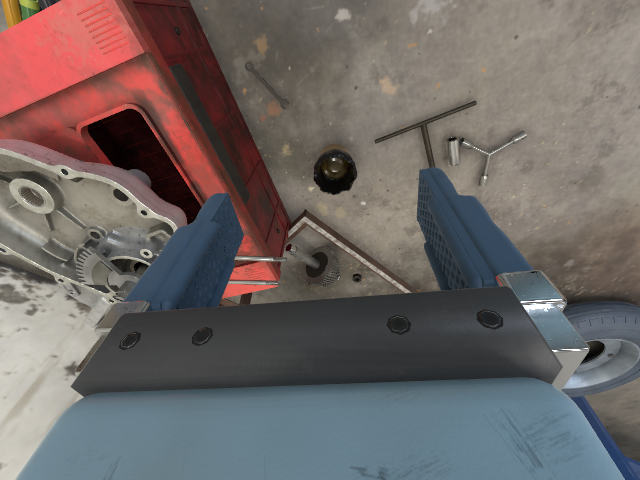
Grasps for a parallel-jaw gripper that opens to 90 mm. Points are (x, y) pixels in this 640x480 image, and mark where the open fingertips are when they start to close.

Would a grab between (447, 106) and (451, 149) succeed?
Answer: No

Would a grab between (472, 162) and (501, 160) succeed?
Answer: Yes

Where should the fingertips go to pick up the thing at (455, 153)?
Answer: [[452, 169], [475, 133]]

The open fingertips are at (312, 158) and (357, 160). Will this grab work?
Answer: Yes

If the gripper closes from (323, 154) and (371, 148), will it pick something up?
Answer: No

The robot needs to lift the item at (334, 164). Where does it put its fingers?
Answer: [[311, 161], [357, 159]]

